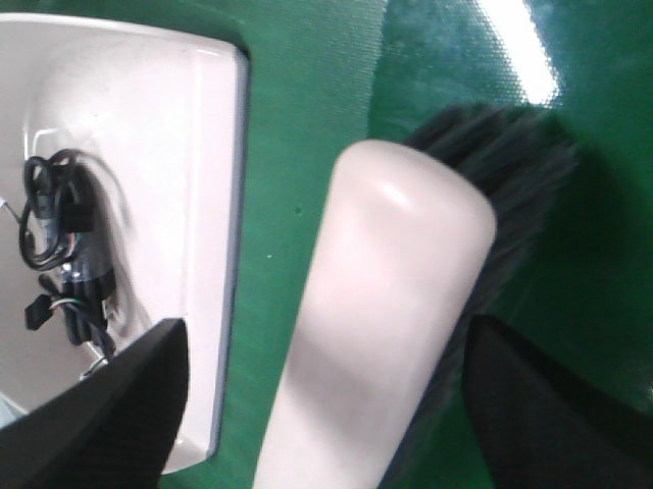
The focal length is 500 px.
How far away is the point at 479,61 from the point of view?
149mm

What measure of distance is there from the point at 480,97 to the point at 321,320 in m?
0.082

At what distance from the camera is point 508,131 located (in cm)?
13.9

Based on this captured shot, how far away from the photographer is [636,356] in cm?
14.6

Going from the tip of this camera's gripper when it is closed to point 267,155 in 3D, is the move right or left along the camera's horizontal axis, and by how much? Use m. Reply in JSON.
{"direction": "left", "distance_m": 0.025}

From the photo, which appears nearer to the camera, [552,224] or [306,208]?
[552,224]

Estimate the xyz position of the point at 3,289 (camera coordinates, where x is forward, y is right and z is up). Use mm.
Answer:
(297, -189, -35)

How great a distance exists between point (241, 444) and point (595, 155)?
9.03 inches

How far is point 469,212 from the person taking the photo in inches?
4.09

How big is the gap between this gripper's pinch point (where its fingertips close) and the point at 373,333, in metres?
0.013

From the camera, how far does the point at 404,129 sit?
16.9cm

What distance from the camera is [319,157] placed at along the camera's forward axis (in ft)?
0.635

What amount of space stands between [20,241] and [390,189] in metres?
0.260

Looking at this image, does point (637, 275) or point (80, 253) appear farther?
point (80, 253)

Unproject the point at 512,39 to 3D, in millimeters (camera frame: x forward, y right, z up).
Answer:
(142, 52, 54)

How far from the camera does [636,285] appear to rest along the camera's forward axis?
5.56 inches

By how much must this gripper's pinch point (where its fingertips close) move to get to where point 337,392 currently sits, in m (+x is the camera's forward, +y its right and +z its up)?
(0.015, 0.003, -0.014)

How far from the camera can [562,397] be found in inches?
3.26

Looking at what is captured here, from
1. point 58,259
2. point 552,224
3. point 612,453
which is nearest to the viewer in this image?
point 612,453

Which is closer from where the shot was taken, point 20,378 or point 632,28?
point 632,28

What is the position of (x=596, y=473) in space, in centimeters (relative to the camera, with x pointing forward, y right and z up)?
(6.8, 3.6, -3.3)

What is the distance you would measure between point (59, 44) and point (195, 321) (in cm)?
15.3

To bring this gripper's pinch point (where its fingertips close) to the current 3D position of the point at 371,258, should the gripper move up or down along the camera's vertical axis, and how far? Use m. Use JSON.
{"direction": "up", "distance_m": 0.023}

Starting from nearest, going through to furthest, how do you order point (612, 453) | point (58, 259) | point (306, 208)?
point (612, 453) < point (306, 208) < point (58, 259)

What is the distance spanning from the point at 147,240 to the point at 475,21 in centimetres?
19.5

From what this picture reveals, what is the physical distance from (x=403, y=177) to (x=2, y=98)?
0.247 m

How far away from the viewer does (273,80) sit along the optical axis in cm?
19.6
